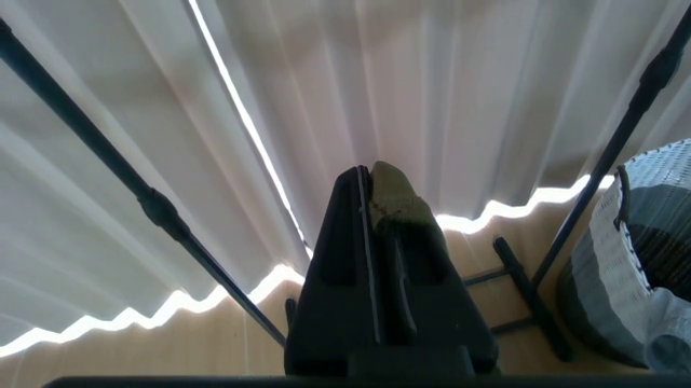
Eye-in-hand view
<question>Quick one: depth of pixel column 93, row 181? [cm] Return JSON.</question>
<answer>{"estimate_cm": 76.4}</answer>
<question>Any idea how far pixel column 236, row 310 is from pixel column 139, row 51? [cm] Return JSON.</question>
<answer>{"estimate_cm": 89.3}</answer>
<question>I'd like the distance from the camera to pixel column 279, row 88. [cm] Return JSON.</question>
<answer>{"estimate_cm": 70.7}</answer>
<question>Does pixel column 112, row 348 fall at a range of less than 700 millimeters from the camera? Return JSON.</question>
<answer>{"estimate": false}</answer>
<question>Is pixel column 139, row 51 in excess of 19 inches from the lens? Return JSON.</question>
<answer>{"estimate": true}</answer>
